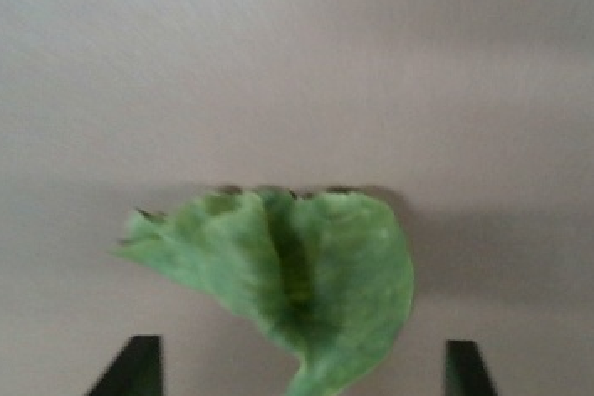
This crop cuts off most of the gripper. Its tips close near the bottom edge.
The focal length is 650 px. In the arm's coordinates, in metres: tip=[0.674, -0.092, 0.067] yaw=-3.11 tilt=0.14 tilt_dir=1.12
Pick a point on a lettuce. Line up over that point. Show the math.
Lettuce: pixel (289, 284)
Going straight down, the gripper lands at: (320, 309)
Error right in the picture: about -0.010 m
Error up in the picture: about 0.008 m
Picture right, in the arm's axes = (cos(yaw), sin(yaw)) = (cos(-3.11), sin(-3.11)) = (-1.000, -0.032)
Picture up, in the arm's axes = (-sin(yaw), cos(yaw)) = (0.032, -1.000)
Move = error right * picture right + error up * picture up = -0.010 * (-1.000, -0.032) + 0.008 * (0.032, -1.000) = (0.010, -0.008) m
Target = tip + move = (0.674, -0.092) + (0.010, -0.008) = (0.684, -0.100) m
Length of the move = sqrt(0.010^2 + (-0.008)^2) = 0.013 m
Lined up before the move (within 0.02 m)? 0.013 < 0.02, so yes
